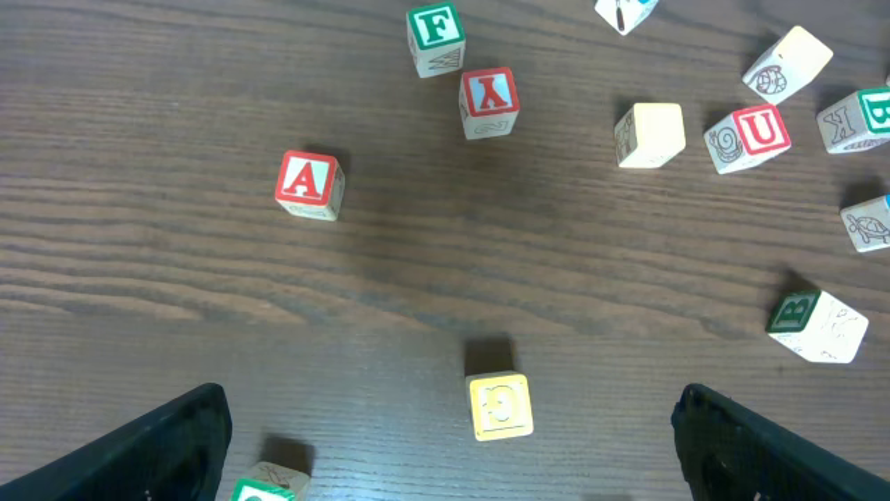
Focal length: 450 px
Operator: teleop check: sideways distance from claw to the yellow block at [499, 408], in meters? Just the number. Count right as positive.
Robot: +0.027
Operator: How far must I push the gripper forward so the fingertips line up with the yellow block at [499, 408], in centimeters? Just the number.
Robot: 10.1
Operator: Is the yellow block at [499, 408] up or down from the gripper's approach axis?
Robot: down
